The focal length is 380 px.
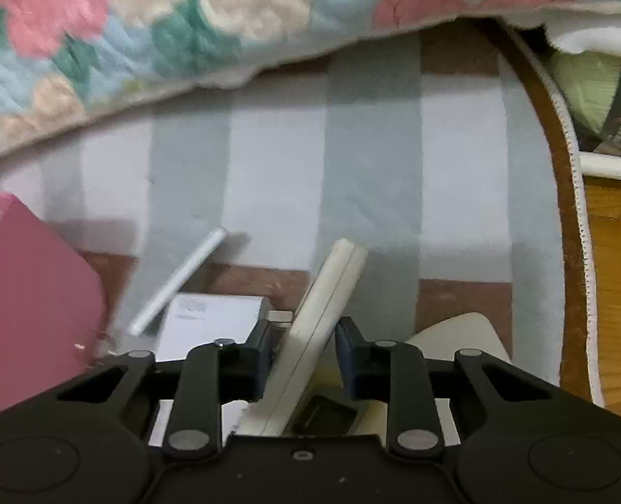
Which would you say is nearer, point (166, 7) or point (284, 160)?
point (166, 7)

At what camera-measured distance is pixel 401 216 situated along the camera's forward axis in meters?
0.22

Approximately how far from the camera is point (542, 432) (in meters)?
0.05

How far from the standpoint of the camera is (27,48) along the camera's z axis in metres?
0.20

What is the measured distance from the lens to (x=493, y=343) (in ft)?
0.55

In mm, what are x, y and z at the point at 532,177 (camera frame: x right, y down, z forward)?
(135, -43, 201)

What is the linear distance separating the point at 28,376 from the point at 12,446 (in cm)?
17.2

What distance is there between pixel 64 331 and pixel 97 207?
11.7 centimetres

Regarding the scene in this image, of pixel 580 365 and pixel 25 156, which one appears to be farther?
pixel 25 156

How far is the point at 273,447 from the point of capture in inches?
2.21

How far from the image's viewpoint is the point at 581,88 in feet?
0.58

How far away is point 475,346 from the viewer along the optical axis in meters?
0.17

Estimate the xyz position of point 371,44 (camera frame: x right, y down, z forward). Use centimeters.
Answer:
(4.3, -14.2, 23.4)

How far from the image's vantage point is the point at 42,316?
186 mm

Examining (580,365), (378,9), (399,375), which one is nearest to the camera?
(399,375)

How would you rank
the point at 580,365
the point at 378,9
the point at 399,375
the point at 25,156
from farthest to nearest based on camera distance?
the point at 25,156 → the point at 580,365 → the point at 378,9 → the point at 399,375

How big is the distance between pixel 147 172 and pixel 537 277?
27.1 cm

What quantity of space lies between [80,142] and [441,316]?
30.1cm

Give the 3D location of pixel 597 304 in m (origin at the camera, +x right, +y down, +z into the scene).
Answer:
(0.166, 0.032, 0.175)

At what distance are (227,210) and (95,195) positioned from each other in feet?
0.41

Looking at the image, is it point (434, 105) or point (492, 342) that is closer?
point (492, 342)

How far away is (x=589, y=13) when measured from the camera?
4.95 inches

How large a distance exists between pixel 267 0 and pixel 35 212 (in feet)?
0.98
